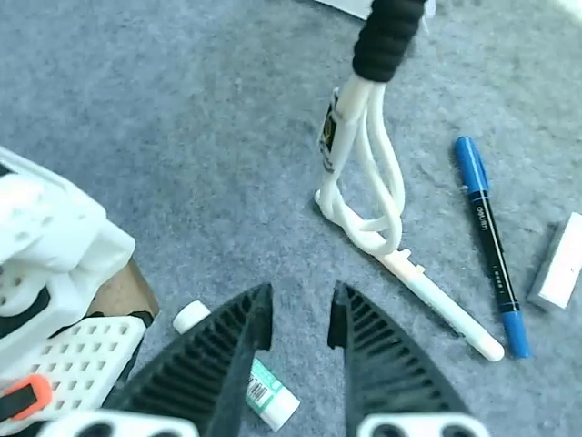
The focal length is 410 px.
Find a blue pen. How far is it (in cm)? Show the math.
Position in the image: (486, 237)
Edges: (463, 137), (520, 357)
Span in the image = √((520 - 463)² + (357 - 137)²) = 227 px
Actual span ≈ 13.6 cm
Depth = focal length · actual span / span in the image = 410 · 13.6 / 227 = 24.6 cm
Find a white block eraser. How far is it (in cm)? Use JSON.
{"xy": [556, 264], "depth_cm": 23.4}
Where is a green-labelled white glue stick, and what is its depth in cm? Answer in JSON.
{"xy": [271, 399], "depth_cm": 20.9}
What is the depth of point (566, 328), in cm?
23.7
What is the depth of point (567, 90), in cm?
29.0
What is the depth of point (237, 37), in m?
0.309
